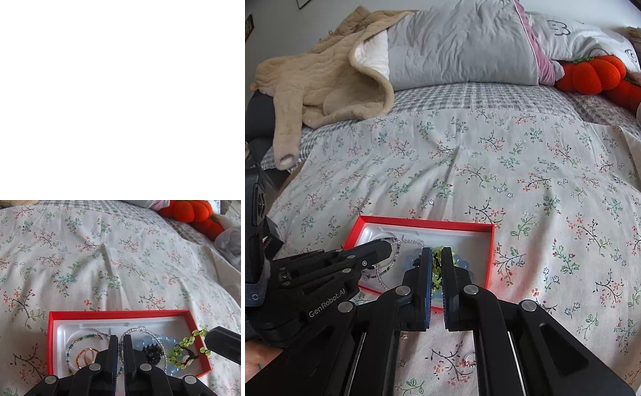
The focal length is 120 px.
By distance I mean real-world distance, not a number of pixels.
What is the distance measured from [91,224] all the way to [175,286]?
26.5 centimetres

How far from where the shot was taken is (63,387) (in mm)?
63

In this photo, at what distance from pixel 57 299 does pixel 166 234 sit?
0.397 metres

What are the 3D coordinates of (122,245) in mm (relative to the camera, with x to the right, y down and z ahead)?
(6, -140, 364)

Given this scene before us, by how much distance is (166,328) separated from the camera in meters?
0.174

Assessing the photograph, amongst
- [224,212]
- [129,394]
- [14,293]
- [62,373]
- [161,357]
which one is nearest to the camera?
[129,394]

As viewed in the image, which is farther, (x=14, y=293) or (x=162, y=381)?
(x=14, y=293)

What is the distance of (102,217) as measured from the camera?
1.148ft

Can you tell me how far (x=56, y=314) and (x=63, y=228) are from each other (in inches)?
10.81

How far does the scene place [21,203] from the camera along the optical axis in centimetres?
25.3

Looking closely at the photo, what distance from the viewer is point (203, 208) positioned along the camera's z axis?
1.883 ft

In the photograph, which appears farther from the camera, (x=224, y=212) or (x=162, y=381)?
(x=224, y=212)

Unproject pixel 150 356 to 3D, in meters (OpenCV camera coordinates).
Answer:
(0.032, 0.063, 0.141)

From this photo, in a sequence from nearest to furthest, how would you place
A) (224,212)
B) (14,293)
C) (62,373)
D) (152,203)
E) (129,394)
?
1. (129,394)
2. (62,373)
3. (14,293)
4. (152,203)
5. (224,212)

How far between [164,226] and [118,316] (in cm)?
46.6

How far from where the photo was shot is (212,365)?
0.669 ft

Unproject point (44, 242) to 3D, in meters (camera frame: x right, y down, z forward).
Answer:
(-0.185, -0.136, 0.290)

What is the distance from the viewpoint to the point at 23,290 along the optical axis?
18.4cm

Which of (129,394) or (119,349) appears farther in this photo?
(119,349)

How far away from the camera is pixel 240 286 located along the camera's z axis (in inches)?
15.41

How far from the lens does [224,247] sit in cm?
53.9

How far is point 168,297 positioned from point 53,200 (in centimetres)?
44.6

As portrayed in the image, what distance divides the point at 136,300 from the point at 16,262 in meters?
0.240
